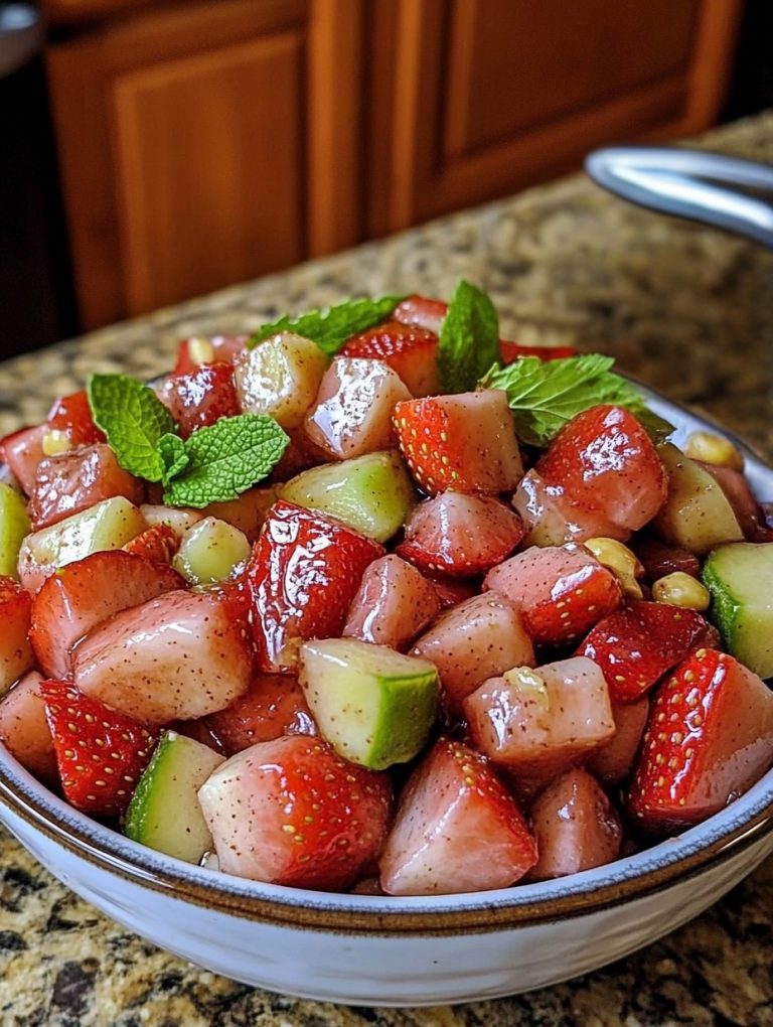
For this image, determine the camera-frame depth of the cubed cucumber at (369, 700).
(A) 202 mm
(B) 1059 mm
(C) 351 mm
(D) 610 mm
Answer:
C
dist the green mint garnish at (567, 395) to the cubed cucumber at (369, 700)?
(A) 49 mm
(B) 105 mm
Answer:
B
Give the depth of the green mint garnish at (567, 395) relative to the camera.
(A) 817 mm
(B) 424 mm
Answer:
B
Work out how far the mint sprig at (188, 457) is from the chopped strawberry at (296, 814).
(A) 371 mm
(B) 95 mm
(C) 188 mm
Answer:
B
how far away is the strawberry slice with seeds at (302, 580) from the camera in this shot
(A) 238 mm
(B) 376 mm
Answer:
B
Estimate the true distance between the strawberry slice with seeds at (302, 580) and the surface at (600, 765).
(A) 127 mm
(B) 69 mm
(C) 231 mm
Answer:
B
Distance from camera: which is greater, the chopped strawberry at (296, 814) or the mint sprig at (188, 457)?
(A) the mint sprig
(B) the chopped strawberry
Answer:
A
